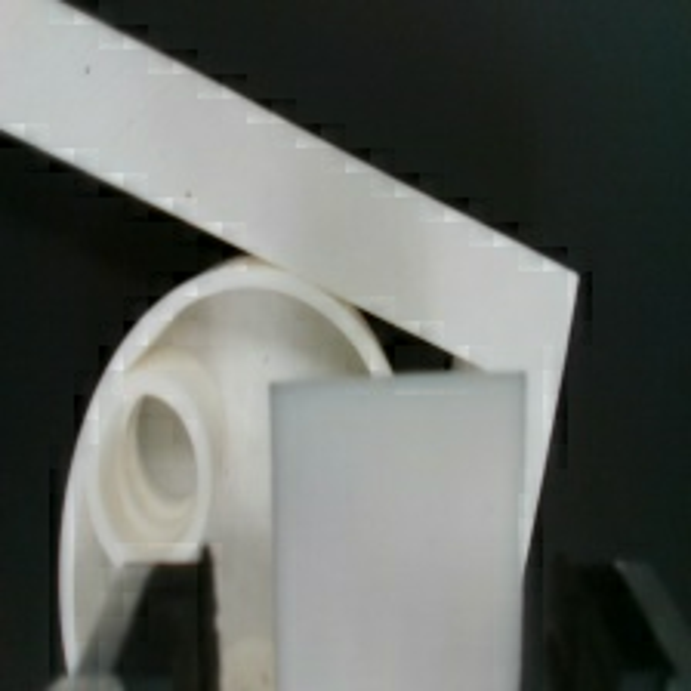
Q1. Does the surface at [257, 606] sit beyond the 110 mm mark from the camera? (yes/no)
A1. yes

Q2. The surface at [615, 217] — depth (mm)?
A2. 159 mm

Q3. I want to know how far the surface at [186, 473] is from the camera. Measure in mm.
A3. 147 mm

Q4. Report the depth value at the surface at [624, 35]. Measure in mm.
A4. 154 mm

Q5. i need the depth for the surface at [504, 180]
Measure in mm.
A5. 155 mm

Q6. Give me the depth of the surface at [637, 359]. Measure in mm.
A6. 164 mm

Q7. What is the distance between the camera and the surface at [214, 343] (mm)?
A7. 143 mm

